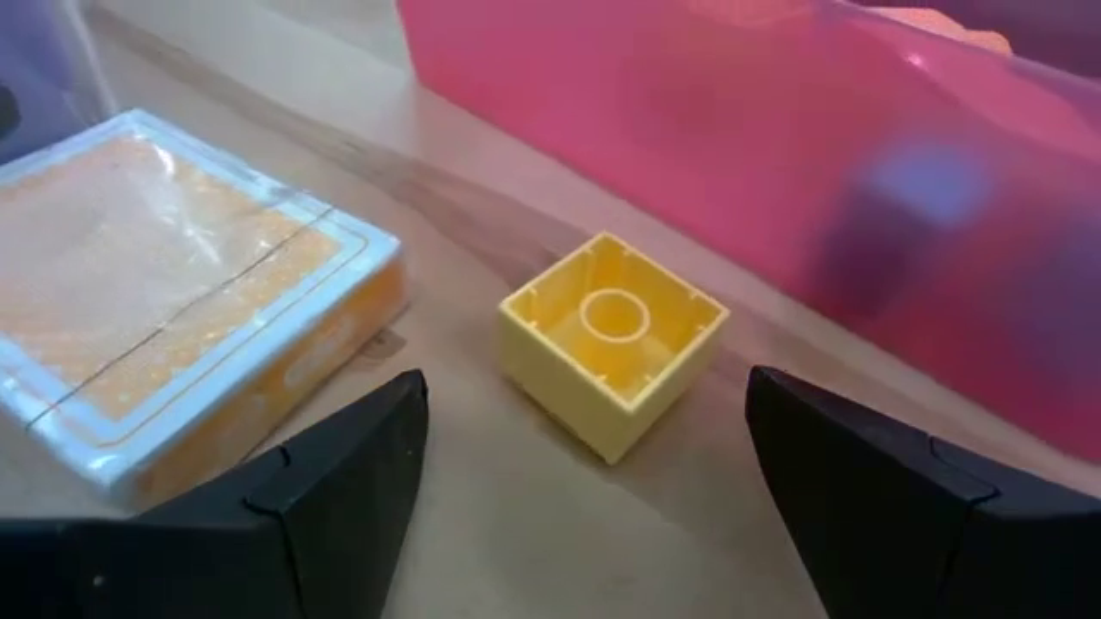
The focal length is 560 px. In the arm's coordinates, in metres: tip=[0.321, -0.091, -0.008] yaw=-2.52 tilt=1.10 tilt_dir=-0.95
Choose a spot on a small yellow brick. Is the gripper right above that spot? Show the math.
Small yellow brick: pixel (613, 337)
Going straight down, the gripper lands at: (601, 399)
Offset right in the picture ≈ 0.004 m
Offset up in the picture ≈ 0.014 m
Picture right, in the arm's axes = (cos(yaw), sin(yaw)) = (cos(-2.52), sin(-2.52)) = (-0.813, -0.582)
Picture up, in the arm's axes = (-sin(yaw), cos(yaw)) = (0.582, -0.813)
Move = offset right × picture right + offset up × picture up = 0.004 × (-0.813, -0.582) + 0.014 × (0.582, -0.813) = (0.005, -0.014) m
Goal = tip + move = (0.321, -0.091) + (0.005, -0.014) = (0.326, -0.105) m
Length of the move = √(0.005² + (-0.014)²) = 0.015 m
Lined up (within 0.02 m)? 0.015 < 0.02, so yes
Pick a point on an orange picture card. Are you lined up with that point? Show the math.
Orange picture card: pixel (166, 372)
Going straight down, the gripper lands at: (601, 399)
Offset right in the picture ≈ -0.079 m
Offset up in the picture ≈ -0.002 m
Picture right, in the arm's axes = (cos(yaw), sin(yaw)) = (cos(-2.52), sin(-2.52)) = (-0.813, -0.582)
Picture up, in the arm's axes = (-sin(yaw), cos(yaw)) = (0.582, -0.813)
Move = offset right × picture right + offset up × picture up = -0.079 × (-0.813, -0.582) + (-0.002) × (0.582, -0.813) = (0.063, 0.048) m
Goal = tip + move = (0.321, -0.091) + (0.063, 0.048) = (0.384, -0.043) m
Length of the move = √(0.063² + 0.048²) = 0.079 m
Lined up (within 0.02 m)? 0.079 ≥ 0.02, so no
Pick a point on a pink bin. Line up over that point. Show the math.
Pink bin: pixel (723, 155)
Going straight down, the gripper lands at: (601, 399)
Offset right in the picture ≈ 0.031 m
Offset up in the picture ≈ 0.053 m
Picture right, in the arm's axes = (cos(yaw), sin(yaw)) = (cos(-2.52), sin(-2.52)) = (-0.813, -0.582)
Picture up, in the arm's axes = (-sin(yaw), cos(yaw)) = (0.582, -0.813)
Move = offset right × picture right + offset up × picture up = 0.031 × (-0.813, -0.582) + 0.053 × (0.582, -0.813) = (0.006, -0.061) m
Goal = tip + move = (0.321, -0.091) + (0.006, -0.061) = (0.327, -0.152) m
Length of the move = √(0.006² + (-0.061)²) = 0.061 m
Lined up to begin with (within 0.02 m)? 0.061 ≥ 0.02, so no
